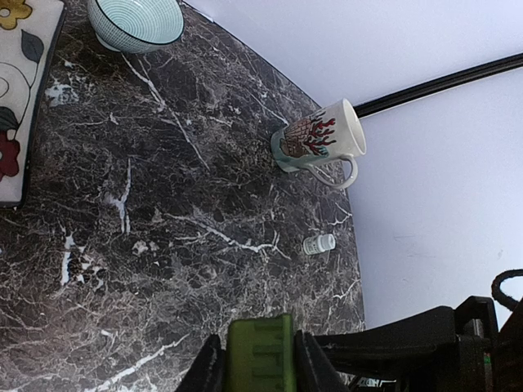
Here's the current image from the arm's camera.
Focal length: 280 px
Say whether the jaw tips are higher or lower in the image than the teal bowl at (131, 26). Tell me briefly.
In the image, the jaw tips appear lower than the teal bowl at (131, 26).
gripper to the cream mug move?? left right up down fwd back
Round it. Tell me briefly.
Estimate: 10cm right, 1cm up and 33cm forward.
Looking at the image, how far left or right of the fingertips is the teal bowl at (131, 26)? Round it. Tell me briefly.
Approximately 14cm left.
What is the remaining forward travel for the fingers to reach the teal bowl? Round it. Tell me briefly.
25cm.
